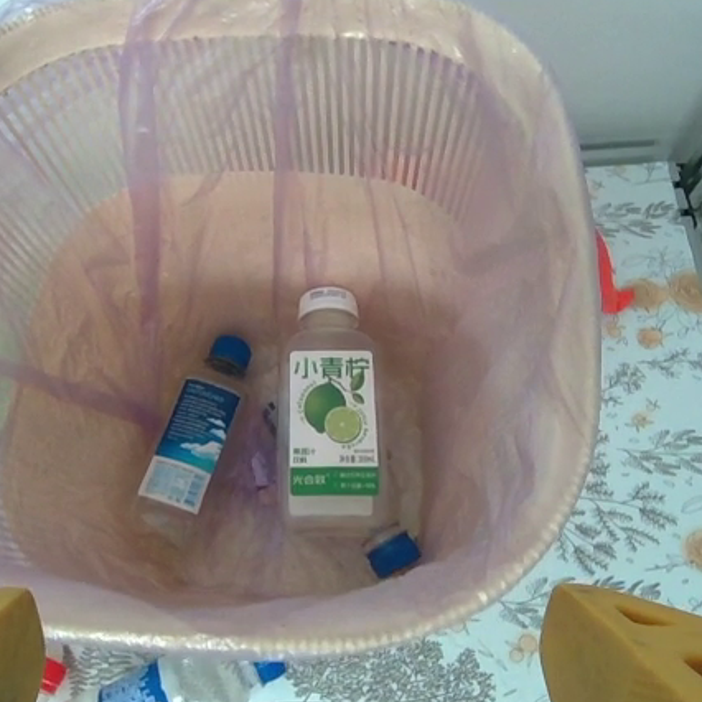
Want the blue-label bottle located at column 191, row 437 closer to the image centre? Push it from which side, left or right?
left
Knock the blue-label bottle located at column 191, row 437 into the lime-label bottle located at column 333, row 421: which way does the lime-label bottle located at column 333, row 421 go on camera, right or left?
right
